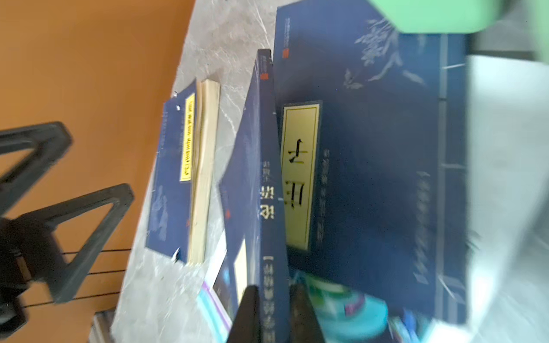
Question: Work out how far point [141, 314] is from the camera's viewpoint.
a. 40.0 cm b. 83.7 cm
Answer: a. 40.0 cm

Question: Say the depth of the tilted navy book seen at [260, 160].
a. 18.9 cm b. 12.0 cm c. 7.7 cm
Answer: b. 12.0 cm

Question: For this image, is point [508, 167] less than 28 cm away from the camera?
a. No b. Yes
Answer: b. Yes

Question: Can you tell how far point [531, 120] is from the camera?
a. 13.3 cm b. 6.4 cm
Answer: a. 13.3 cm

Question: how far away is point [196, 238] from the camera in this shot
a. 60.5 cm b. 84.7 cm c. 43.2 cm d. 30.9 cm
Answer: d. 30.9 cm

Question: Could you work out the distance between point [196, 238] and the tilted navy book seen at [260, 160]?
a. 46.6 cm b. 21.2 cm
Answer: b. 21.2 cm

